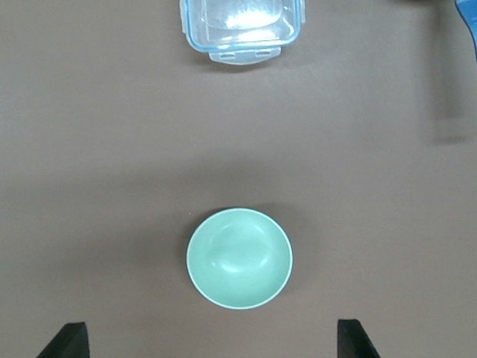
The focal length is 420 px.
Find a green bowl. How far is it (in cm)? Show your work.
Pixel: (241, 260)
Edges: (186, 258), (292, 258)
Size in pixels = 292 − 186 = 106 px
True size ≈ 13.9 cm
Distance = focal length × true size ÷ size in pixels = 420 × 13.9 ÷ 106 = 55.1 cm
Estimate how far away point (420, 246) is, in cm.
58.6
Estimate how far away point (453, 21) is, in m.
0.541
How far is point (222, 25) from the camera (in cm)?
49.8
